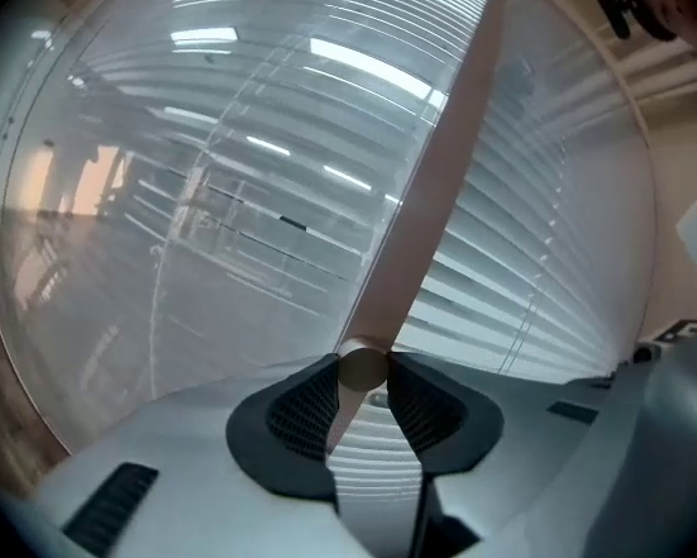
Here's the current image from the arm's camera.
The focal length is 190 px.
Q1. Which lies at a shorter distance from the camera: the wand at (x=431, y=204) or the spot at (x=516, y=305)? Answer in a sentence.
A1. Of the wand at (x=431, y=204) and the spot at (x=516, y=305), the one in front from the camera's view is the wand at (x=431, y=204).

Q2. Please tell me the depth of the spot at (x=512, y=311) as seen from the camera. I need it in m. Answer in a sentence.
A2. From the lens, the spot at (x=512, y=311) is about 0.163 m away.

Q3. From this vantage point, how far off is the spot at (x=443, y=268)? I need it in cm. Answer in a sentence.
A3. Along the camera's viewing axis, the spot at (x=443, y=268) is 14.6 cm out.

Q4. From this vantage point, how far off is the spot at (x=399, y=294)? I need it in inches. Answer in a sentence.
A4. The distance between the lens and the spot at (x=399, y=294) is 4.4 in.

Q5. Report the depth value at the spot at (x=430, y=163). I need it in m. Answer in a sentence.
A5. The z-distance from the camera to the spot at (x=430, y=163) is 0.100 m.

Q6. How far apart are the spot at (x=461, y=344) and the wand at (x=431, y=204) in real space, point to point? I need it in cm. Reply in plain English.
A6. Straight-line distance, the spot at (x=461, y=344) to the wand at (x=431, y=204): 13.5 cm.

